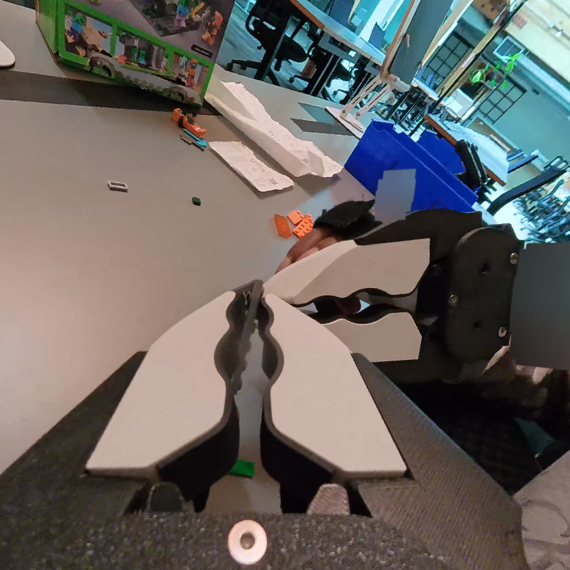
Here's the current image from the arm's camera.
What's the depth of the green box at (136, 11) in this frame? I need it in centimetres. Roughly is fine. About 38 centimetres
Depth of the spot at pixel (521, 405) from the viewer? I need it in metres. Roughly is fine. About 0.34 metres
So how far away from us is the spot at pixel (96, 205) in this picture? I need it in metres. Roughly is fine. About 0.25 metres
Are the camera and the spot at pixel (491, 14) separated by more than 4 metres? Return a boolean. True
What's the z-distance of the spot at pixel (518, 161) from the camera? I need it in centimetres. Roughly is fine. About 412 centimetres
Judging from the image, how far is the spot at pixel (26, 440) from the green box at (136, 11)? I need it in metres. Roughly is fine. About 0.45 metres
